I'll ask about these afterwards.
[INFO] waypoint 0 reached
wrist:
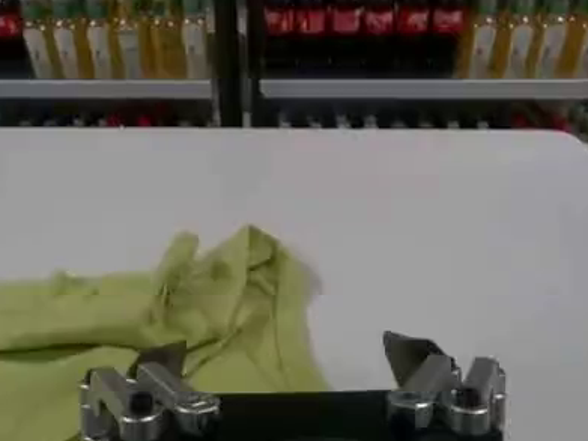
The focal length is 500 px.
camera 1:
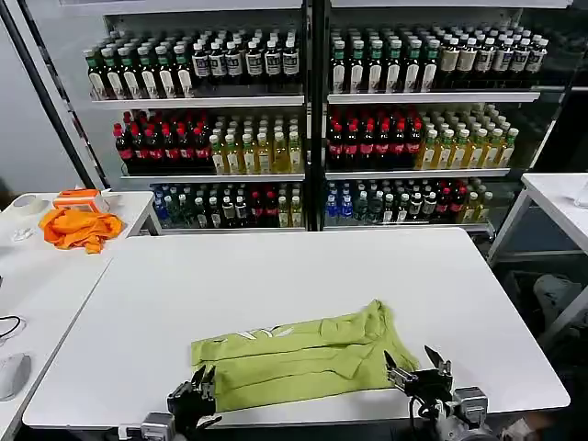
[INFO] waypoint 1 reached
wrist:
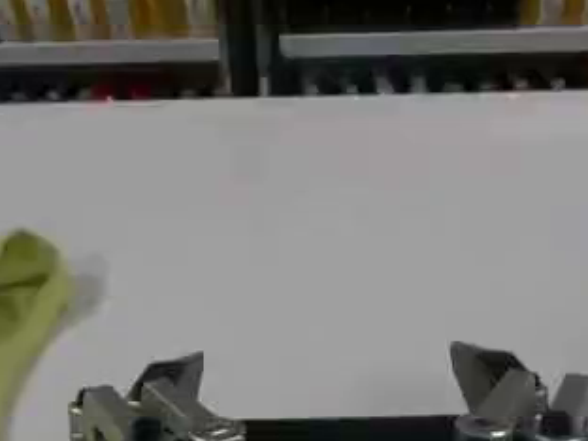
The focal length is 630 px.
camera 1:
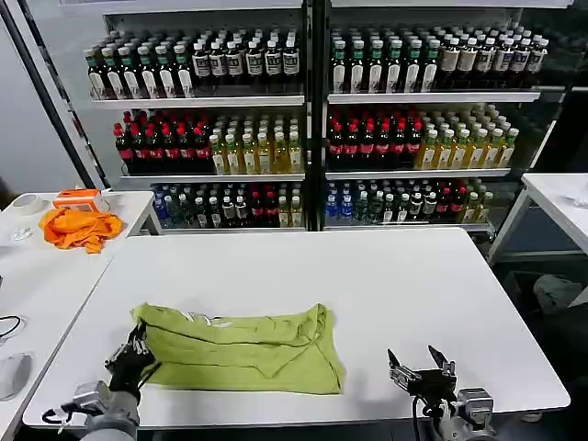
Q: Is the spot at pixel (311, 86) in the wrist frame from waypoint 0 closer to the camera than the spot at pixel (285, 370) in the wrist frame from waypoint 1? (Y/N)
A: N.
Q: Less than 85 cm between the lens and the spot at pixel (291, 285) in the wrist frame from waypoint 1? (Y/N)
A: Y.
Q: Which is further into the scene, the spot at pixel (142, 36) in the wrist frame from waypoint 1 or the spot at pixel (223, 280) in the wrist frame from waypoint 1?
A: The spot at pixel (142, 36) in the wrist frame from waypoint 1.
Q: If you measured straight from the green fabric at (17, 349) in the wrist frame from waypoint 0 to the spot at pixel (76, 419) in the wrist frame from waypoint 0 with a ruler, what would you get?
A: 8.2 cm.
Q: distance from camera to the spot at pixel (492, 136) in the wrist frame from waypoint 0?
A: 65.6 cm.
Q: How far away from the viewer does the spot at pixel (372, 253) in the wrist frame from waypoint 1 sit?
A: 41.6 cm.
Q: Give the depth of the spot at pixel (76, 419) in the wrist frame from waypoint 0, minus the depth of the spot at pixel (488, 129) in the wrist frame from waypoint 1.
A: -32.3 cm.
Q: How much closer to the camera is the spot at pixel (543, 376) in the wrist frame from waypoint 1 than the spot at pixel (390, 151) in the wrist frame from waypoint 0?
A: 30.2 cm.
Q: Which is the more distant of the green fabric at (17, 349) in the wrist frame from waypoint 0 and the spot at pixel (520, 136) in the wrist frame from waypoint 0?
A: The spot at pixel (520, 136) in the wrist frame from waypoint 0.
